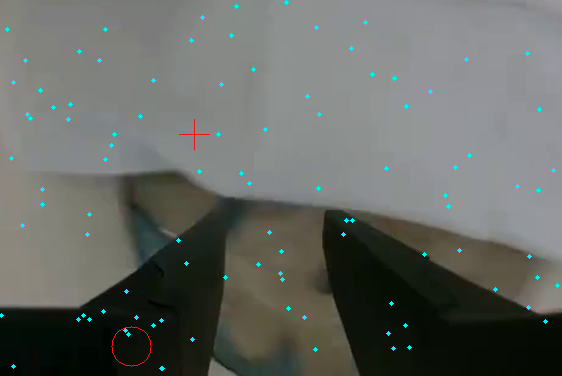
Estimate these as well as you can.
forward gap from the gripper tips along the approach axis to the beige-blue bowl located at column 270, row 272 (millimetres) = 65
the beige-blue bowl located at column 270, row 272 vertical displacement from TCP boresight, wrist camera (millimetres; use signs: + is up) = -64
